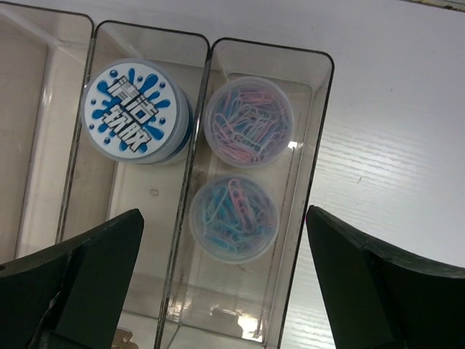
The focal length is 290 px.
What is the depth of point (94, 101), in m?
0.175
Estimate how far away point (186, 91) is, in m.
0.241
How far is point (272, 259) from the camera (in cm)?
24.0
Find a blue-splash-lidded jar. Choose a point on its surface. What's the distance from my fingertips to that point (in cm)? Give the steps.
Where the fingertips would meet: pixel (223, 213), depth ≈ 14.9 cm
Blue-splash-lidded jar: pixel (138, 118), depth ≈ 17.4 cm
Forward = object depth - fingertip depth = 17.4 - 14.9 = 2.5 cm
Right of the fingertips ≈ -5.3 cm
Down from the fingertips ≈ -5.5 cm
Straight-line distance = √(forward² + right² + down²) = √(2.5² + (-5.3)² + (-5.5)²) = 8.0 cm
